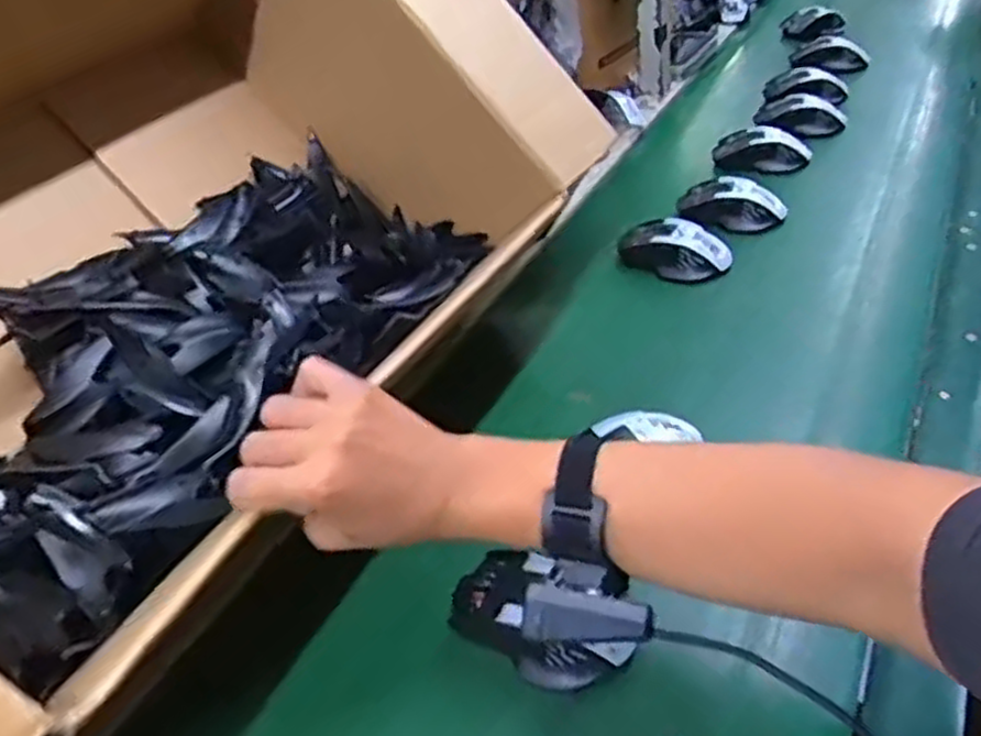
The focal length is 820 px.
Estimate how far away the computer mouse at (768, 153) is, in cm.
100.4
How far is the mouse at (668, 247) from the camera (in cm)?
84.2
